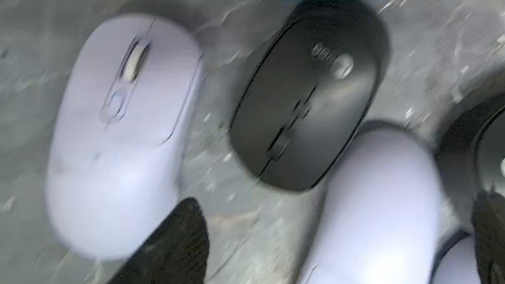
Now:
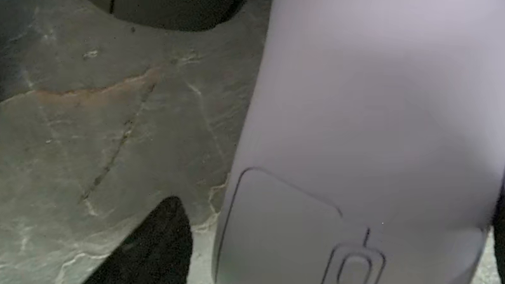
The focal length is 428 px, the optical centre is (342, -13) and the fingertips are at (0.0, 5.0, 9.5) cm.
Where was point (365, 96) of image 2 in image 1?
[373, 235]
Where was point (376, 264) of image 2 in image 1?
out of view
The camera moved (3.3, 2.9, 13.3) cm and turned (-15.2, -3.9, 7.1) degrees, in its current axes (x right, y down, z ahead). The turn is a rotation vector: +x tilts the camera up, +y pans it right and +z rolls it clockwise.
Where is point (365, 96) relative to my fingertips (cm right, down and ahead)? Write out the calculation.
In image 1: (373, 235)
Lens distortion: small
Without the rotation = (373, 235) rotated by (15.2, 3.9, -7.1) degrees = (419, 96)
Disparity in x = 419 − 365 = 54 px
Pixels from centre = 419 − 342 = 77 px
Depth = (focal length × move right − pixels from centre × move ahead) / disparity = (428 × 3.3 − 77 × 13.3) / 54 = (1412.4 − 1024.1) / 54 = 388.3 / 54 = 7.2 cm
Right of the camera = (x − centre x) × depth / focal length = (365 − 342) × 7.2 / 428 = 0.4 cm
Down from the camera = (y − centre y) × depth / focal length = (96 − (-13)) × 7.2 / 428 = 1.8 cm
Offset = (right, down, depth) − fingertips = (0.4, 1.8, 7.2) − (0.0, 5.0, 9.5) = (0.4, -3.2, -2.3) cm
Would closing now pinch that exact spot? no
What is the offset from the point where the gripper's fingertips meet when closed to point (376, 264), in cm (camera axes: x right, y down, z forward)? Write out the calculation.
In image 1: out of view, so can't triangulate
Depth by eye ≈ 8.1 cm
Right of the camera ≈ 0.7 cm
Down from the camera ≈ 4.9 cm
Offset = (right, down, depth) − fingertips = (0.7, 4.9, 8.1) − (0.0, 5.0, 9.5) = (0.7, -0.1, -1.4) cm
Would closing now pinch that exact spot? yes
